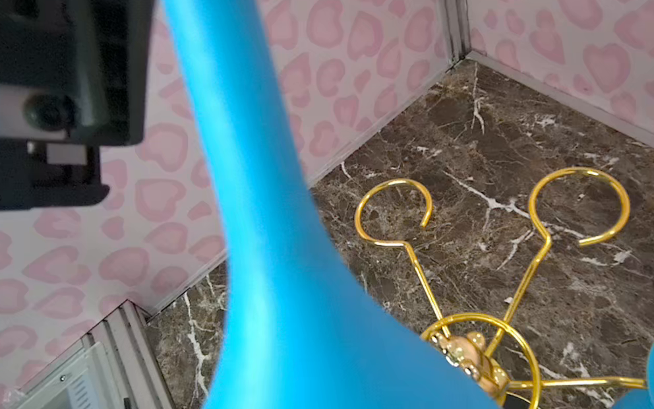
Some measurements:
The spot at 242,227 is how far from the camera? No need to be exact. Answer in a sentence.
The depth is 6 cm.

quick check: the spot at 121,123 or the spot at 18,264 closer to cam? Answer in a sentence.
I'd say the spot at 121,123.

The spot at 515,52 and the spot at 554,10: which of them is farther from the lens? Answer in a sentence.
The spot at 515,52 is further away.

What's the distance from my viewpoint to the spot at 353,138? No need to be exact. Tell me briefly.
85 cm or so.

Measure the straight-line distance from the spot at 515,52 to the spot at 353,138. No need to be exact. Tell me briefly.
Approximately 32 cm.

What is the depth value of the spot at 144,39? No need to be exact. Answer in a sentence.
I'd say 10 cm.

